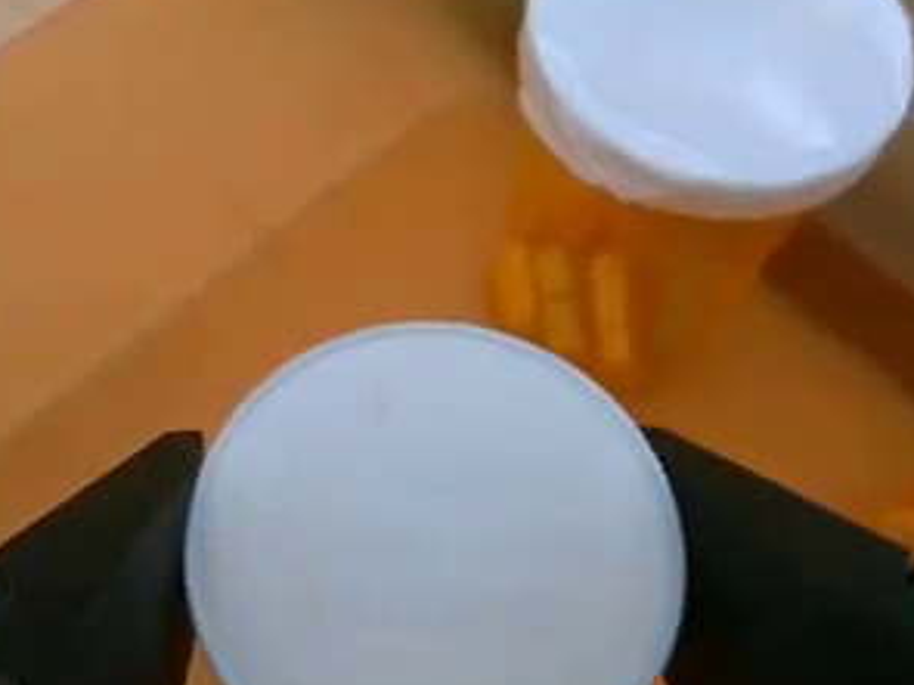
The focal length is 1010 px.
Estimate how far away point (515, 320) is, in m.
0.168
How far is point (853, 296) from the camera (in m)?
0.165
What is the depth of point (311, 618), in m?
0.088
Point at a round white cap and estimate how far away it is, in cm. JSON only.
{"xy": [435, 568], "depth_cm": 8.9}
